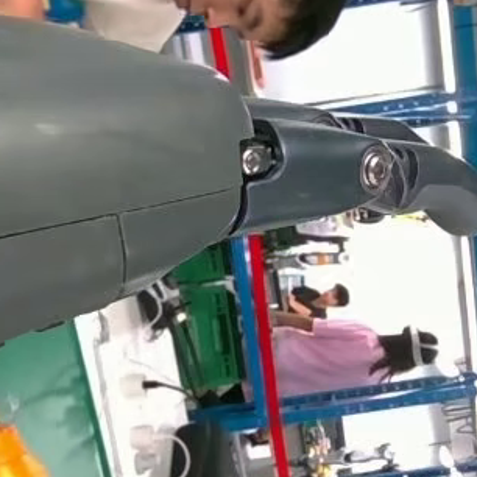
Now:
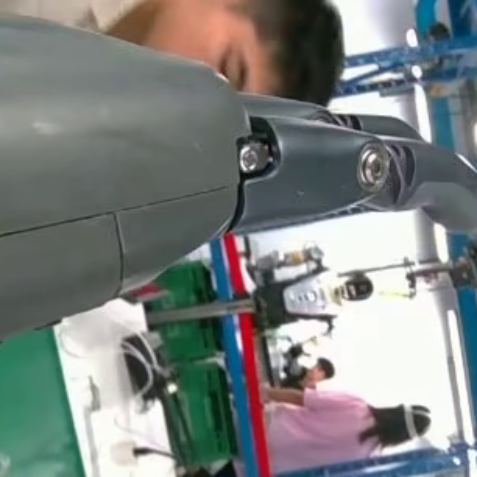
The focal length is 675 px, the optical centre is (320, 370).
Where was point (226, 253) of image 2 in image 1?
hidden
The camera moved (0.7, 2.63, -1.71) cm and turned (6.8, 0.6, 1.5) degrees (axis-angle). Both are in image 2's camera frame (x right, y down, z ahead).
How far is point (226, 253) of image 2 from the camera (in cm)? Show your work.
Same point in image 1: hidden, so can't triangulate
Depth ≈ 250.1 cm
